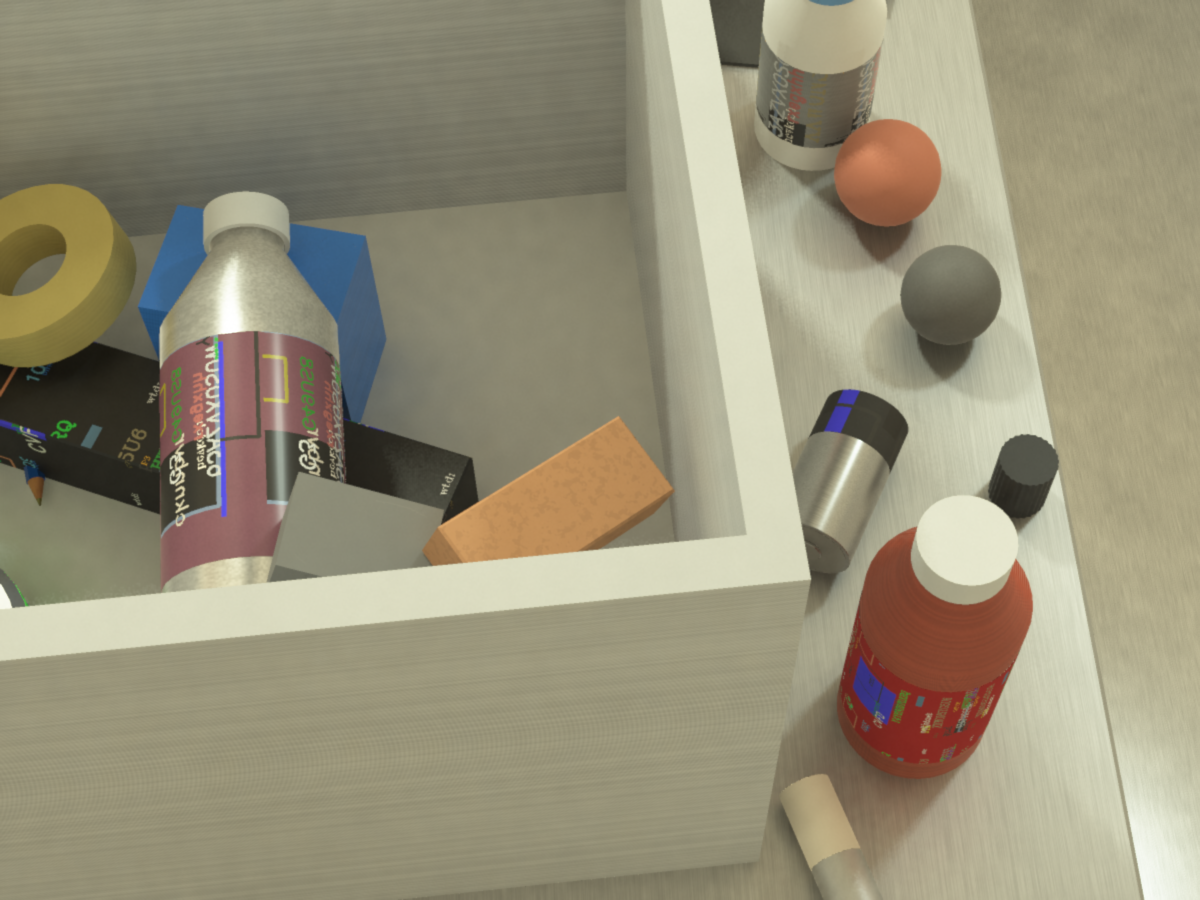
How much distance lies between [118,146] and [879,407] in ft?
1.004

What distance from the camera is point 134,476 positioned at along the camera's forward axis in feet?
2.299

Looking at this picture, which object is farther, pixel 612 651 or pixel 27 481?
pixel 27 481

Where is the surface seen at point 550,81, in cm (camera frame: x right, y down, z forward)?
(-1.9, -14.0, 73.3)

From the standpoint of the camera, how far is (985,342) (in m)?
0.761

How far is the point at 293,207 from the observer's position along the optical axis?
0.783m

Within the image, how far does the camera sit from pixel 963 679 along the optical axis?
1.956ft

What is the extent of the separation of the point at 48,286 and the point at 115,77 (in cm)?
8.1

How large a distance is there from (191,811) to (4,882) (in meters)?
0.080

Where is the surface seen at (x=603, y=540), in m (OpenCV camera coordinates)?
(0.001, 0.027, 0.583)

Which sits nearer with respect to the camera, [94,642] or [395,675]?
[94,642]

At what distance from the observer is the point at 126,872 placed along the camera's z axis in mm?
601

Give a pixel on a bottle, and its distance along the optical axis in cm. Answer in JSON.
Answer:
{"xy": [934, 639], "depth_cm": 58.7}

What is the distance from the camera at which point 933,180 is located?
764 mm

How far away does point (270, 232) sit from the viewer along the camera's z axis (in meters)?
0.673

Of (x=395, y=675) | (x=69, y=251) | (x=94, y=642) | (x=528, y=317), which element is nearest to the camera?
(x=94, y=642)

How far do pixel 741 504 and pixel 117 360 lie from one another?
321 mm

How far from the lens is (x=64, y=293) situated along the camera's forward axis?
692 millimetres
